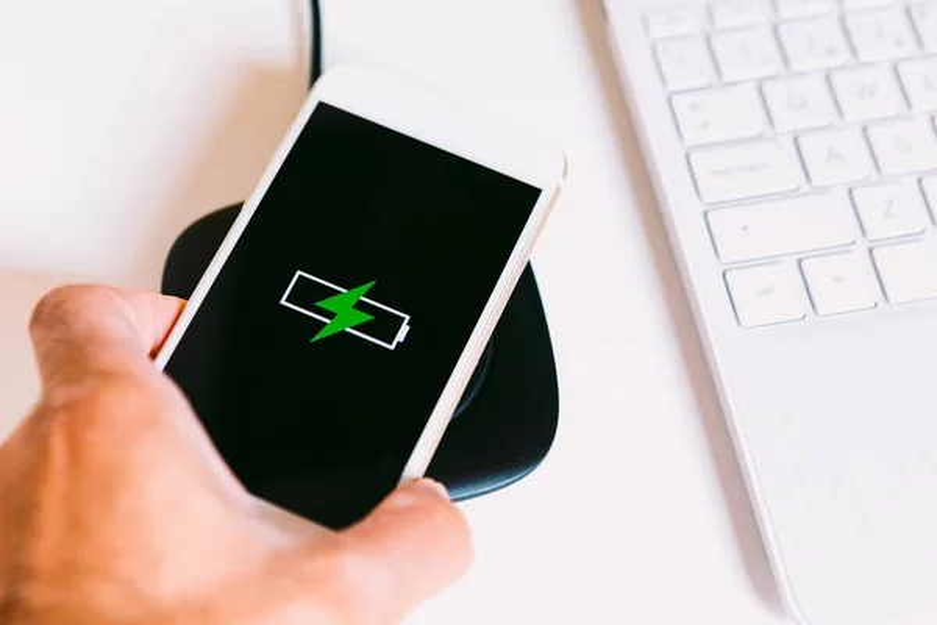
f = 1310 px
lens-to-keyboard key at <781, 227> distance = 34.9 centimetres.
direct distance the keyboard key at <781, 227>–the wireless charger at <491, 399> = 9.0 centimetres.
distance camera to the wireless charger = 34.1 centimetres.
